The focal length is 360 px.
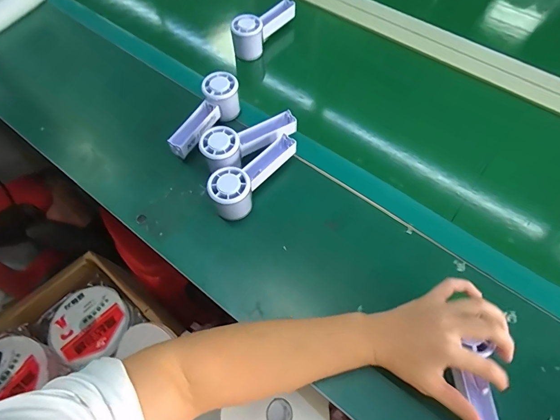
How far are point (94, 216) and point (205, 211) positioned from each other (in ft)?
2.491

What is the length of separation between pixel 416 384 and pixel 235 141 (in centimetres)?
38.2

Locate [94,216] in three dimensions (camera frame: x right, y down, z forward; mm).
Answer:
(-588, 22, 1118)

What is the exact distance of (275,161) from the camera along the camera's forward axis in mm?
532

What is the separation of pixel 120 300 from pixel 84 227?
338mm

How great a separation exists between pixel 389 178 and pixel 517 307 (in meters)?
0.240

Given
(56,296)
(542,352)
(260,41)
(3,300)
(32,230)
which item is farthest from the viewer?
(3,300)

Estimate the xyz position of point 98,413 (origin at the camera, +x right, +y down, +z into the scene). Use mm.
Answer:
(-143, 160, 275)

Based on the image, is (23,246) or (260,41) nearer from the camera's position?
(260,41)

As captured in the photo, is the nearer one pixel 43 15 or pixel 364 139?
pixel 364 139

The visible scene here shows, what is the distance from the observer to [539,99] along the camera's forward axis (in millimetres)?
726

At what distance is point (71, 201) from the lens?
103.4cm

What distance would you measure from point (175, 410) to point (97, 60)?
86.4 cm

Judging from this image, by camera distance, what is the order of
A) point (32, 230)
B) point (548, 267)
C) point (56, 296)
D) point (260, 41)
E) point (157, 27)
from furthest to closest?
point (32, 230) > point (56, 296) > point (157, 27) > point (260, 41) > point (548, 267)

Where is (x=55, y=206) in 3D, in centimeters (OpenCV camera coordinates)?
(-65.3, -1.0, 102.0)

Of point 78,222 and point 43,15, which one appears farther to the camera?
point 78,222

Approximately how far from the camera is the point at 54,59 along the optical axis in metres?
0.835

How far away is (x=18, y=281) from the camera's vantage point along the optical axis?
1.126m

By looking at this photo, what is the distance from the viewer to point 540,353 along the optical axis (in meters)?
0.424

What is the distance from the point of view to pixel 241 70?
0.728 metres

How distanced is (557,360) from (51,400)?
0.518 metres

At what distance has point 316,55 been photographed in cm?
80.7

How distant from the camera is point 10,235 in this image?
101.0cm
